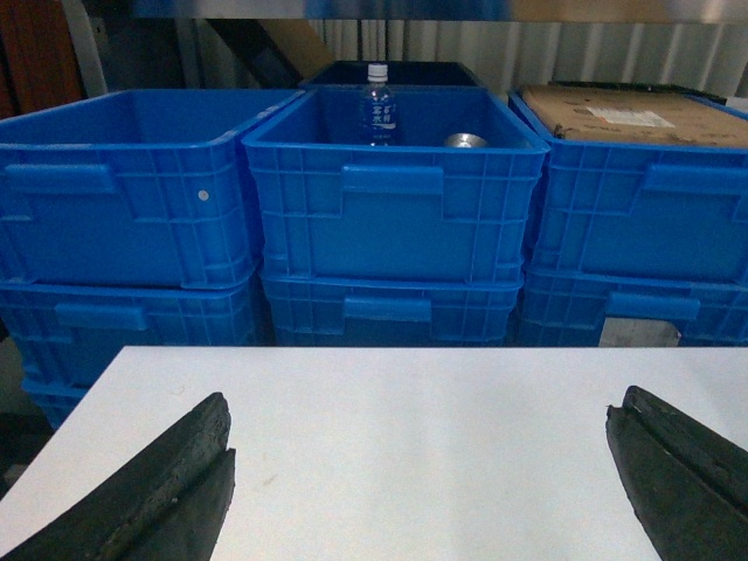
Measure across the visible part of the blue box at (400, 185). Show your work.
Real span ≈ 28.8 cm
Edge pixels: (257, 185), (534, 185)
Apparent span = 534 - 257 = 277 px
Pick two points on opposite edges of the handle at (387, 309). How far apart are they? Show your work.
Real span ≈ 10.0 cm
Edge pixels: (343, 307), (430, 311)
Apparent span = √((430 - 343)² + (311 - 307)²) = 87 px
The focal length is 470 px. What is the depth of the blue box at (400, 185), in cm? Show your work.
Depth = focal length × real span / apparent span = 470 × 28.8 / 277 = 48.9 cm
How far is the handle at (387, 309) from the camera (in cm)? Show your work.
Depth = focal length × real span / apparent span = 470 × 10.0 / 87 = 54.0 cm
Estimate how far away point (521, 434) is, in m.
0.421
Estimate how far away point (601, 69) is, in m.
1.828
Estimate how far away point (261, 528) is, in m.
0.341
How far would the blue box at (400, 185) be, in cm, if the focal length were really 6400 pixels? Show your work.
Depth = focal length × real span / apparent span = 6400 × 28.8 / 277 = 665.4 cm
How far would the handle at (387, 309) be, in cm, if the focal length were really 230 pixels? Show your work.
Depth = focal length × real span / apparent span = 230 × 10.0 / 87 = 26.4 cm
